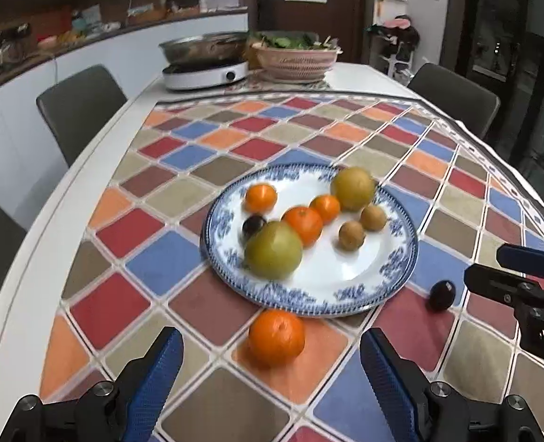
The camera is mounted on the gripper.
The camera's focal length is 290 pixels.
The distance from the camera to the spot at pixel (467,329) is 20 cm.
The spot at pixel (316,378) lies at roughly 18 cm from the camera.
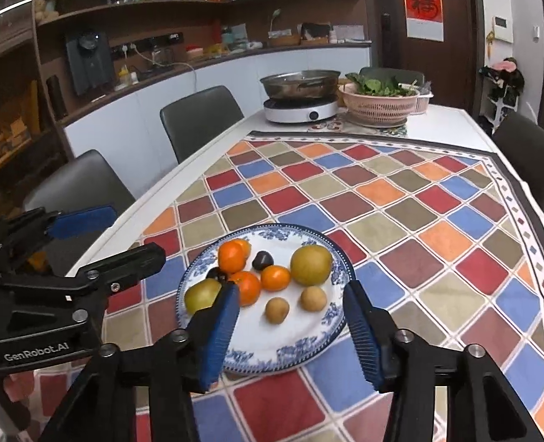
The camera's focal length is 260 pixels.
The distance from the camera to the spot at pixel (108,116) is 84 cm.
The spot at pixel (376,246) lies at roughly 33 cm from the camera.
